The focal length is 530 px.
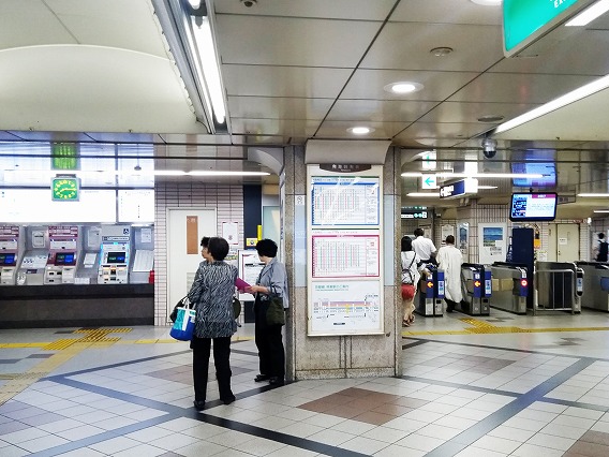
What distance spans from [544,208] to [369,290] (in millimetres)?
6370

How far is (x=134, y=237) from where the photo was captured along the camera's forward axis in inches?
436

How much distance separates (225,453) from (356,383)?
235 centimetres

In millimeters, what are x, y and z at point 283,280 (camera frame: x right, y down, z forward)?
(-236, 588, 6036)

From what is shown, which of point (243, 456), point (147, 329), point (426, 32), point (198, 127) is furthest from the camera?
point (147, 329)

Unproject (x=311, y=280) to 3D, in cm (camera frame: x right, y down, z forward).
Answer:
(8, 61, 623)

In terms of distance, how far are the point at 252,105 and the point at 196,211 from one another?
6.53 meters

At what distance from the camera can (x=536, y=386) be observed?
5861mm

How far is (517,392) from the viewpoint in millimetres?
5643

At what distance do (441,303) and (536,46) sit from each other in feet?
32.5

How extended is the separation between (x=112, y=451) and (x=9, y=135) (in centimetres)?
401

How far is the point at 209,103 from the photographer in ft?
16.1

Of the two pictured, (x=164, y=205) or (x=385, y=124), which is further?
(x=164, y=205)

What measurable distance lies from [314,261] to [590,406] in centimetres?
316

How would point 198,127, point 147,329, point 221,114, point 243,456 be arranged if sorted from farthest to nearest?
point 147,329, point 198,127, point 221,114, point 243,456

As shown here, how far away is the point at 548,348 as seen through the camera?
799 cm

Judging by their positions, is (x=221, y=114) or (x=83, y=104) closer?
(x=221, y=114)

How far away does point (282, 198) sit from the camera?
6696mm

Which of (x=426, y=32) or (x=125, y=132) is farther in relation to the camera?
(x=125, y=132)

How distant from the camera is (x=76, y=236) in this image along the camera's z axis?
10855mm

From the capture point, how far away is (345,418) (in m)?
4.84

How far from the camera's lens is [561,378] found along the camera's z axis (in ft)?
20.5

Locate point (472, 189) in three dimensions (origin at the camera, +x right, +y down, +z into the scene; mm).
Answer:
(3230, -753, 10260)
